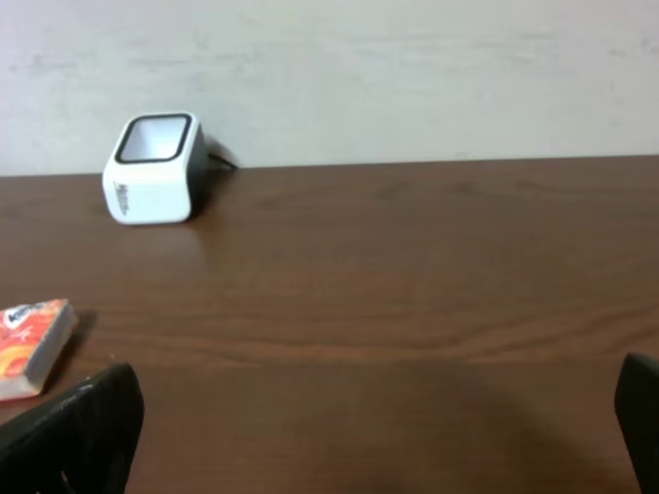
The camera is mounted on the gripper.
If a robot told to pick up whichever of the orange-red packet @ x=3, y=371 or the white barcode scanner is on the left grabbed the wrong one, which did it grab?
the white barcode scanner
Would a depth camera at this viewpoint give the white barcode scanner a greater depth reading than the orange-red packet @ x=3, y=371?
yes
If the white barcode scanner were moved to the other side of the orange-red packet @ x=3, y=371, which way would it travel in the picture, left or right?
left
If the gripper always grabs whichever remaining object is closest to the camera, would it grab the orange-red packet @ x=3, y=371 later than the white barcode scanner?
no
